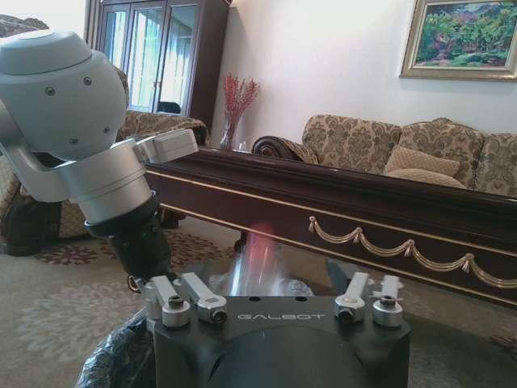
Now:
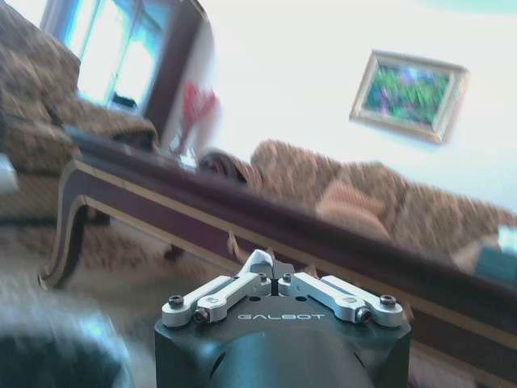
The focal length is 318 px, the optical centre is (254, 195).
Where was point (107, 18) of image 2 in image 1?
[142, 32]
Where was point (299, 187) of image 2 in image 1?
[358, 160]
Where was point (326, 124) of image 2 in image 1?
[377, 88]
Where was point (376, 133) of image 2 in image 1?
[436, 86]
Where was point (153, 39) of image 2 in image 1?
[186, 41]
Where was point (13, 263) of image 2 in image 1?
[104, 273]
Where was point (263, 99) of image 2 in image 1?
[305, 76]
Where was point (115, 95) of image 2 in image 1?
[160, 104]
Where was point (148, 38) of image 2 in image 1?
[180, 42]
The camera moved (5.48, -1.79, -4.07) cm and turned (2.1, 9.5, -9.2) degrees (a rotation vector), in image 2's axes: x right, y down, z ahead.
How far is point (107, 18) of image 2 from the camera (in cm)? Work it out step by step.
Match in image 1: (142, 32)
Lens distortion: small
Corrected for the turn = (142, 32) rotated by (-2.1, -9.5, 9.2) degrees = (111, 15)
Disparity in x = 111 - 107 = 4 px, too small to triangulate
Estimated depth ~ 326.3 cm
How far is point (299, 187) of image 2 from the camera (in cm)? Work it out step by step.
Match in image 1: (358, 160)
Lens distortion: small
Corrected for the turn = (358, 160) rotated by (-2.1, -9.5, 9.2) degrees = (305, 185)
Disparity in x = 305 - 299 = 6 px, too small to triangulate
Estimated depth ~ 256.0 cm
